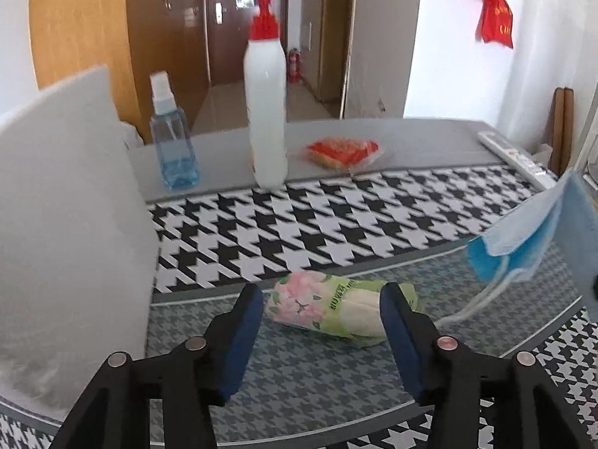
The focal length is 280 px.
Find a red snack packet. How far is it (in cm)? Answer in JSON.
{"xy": [344, 153], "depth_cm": 30.5}
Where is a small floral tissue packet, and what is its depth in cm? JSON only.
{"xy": [336, 309], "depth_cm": 14.6}
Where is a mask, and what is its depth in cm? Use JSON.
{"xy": [545, 237], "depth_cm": 9.7}
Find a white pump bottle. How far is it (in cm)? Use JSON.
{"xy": [266, 104], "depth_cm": 22.7}
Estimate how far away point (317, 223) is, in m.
0.248
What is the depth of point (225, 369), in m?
0.066
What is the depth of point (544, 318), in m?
0.169
